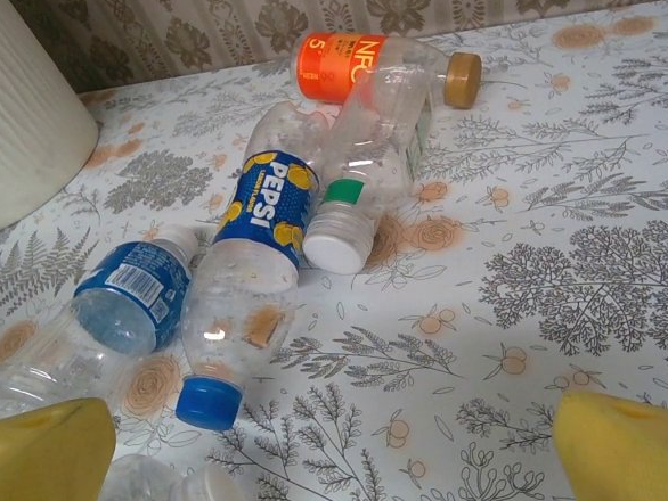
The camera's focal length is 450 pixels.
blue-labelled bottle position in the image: x=120, y=298
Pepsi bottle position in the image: x=259, y=220
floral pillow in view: false
